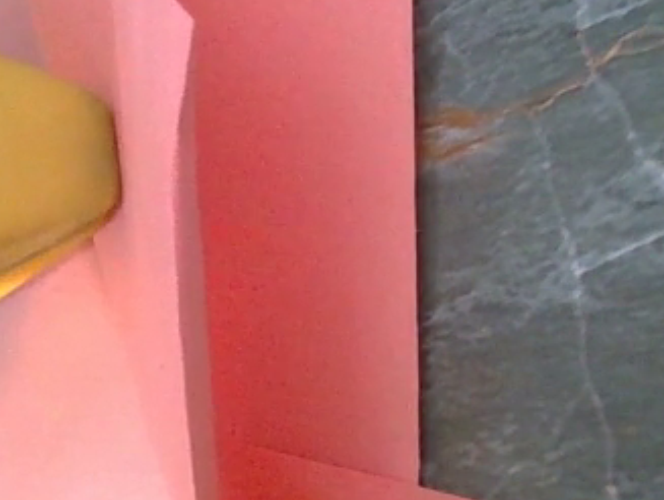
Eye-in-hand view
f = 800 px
The distance from the camera to the surface at (63, 344) is 12.2 centimetres.
The depth of the surface at (396, 82) is 9.4 centimetres.
The distance separating the surface at (396, 82) and the surface at (490, 318) is roughly 2.9 centimetres.
The vector from the surface at (137, 403) to the surface at (516, 320) has a length of 5.6 centimetres.
